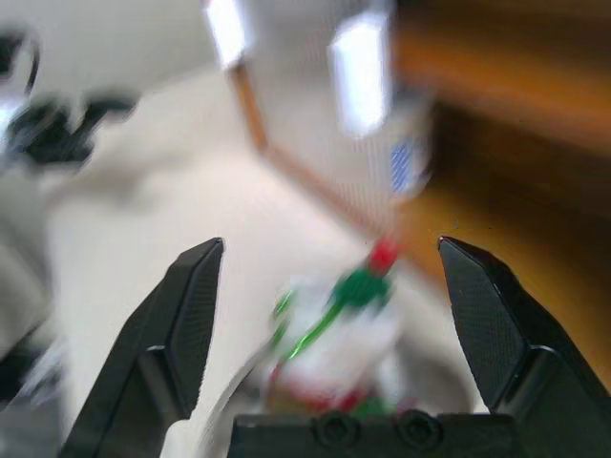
- Answer this for the image: pixel (60, 126) closer to the camera than pixel (522, 422)? Return a boolean.
- false
- For this image, is the camera closer to pixel (473, 270) or not, when compared with pixel (103, 105)? Return a boolean.
- true
- Find the distance between pixel (157, 344) and the camera.
- It's 68 mm away.
- Camera distance of pixel (334, 438)?
- Close to 62 mm.
